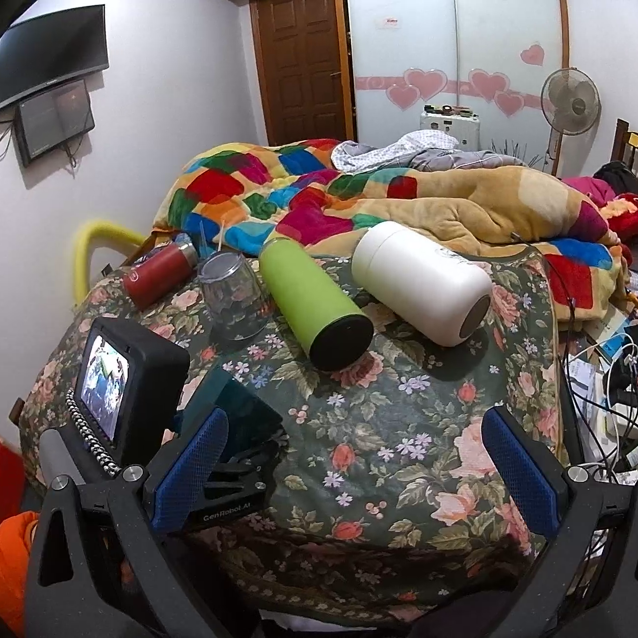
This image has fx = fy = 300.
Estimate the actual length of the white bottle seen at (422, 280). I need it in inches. 5.5 inches.
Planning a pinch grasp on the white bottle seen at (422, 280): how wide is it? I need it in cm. 7.7 centimetres.
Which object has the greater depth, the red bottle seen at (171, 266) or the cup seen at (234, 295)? The red bottle.
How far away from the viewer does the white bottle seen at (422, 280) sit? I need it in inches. 10.0 inches.
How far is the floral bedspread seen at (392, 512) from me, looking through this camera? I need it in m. 0.192 metres.
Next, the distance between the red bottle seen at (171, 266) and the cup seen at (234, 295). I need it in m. 0.182 metres.
